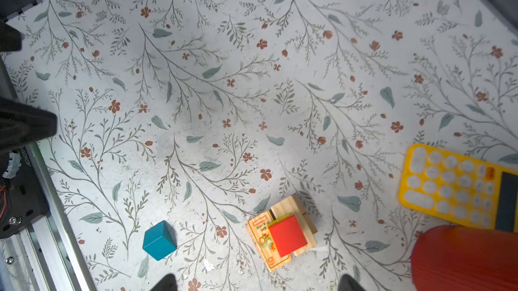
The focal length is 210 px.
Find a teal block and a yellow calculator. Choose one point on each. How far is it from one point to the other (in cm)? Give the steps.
Teal block: pixel (159, 245), depth ≈ 26.8 cm
Yellow calculator: pixel (459, 188), depth ≈ 26.5 cm
Difference in the image plane ≈ 39.5 cm
Depth difference = 26.8 − 26.5 = 0.3 cm
Distance = √(difference in the image plane² + depth difference²) = √(39.5² + 0.3²) = 39.5 cm
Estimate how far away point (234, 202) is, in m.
0.288
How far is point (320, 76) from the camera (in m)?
0.316
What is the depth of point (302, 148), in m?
0.298
